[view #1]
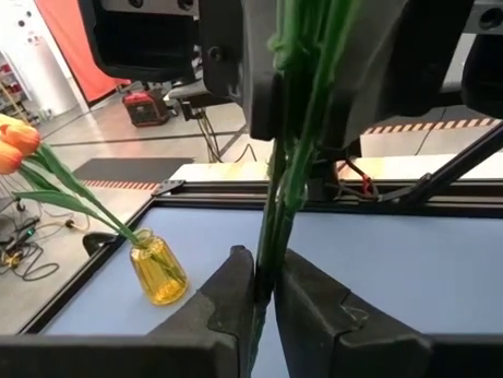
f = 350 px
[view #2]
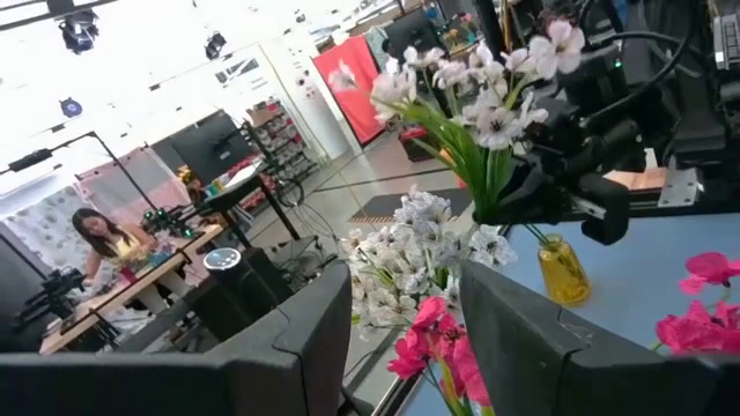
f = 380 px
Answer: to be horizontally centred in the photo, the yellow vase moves left.
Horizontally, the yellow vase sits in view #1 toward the left.
